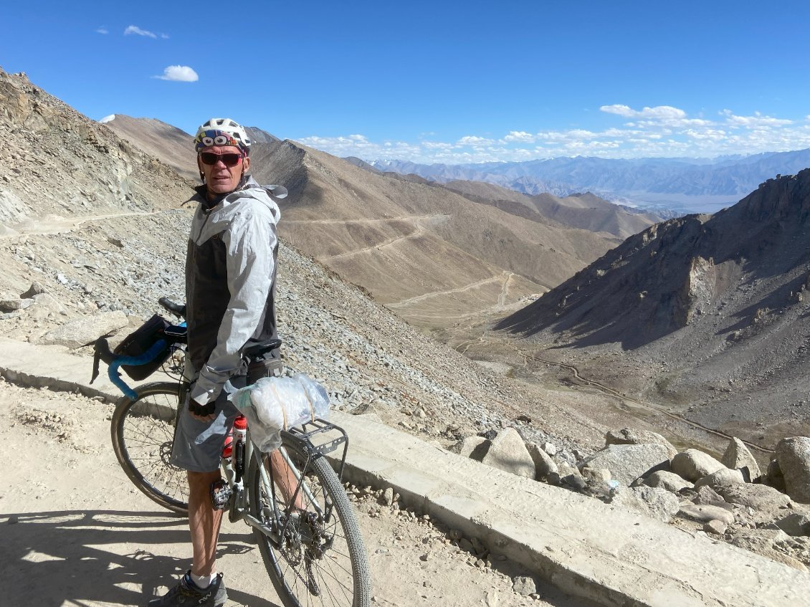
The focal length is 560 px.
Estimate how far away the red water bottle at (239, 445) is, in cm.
323.6
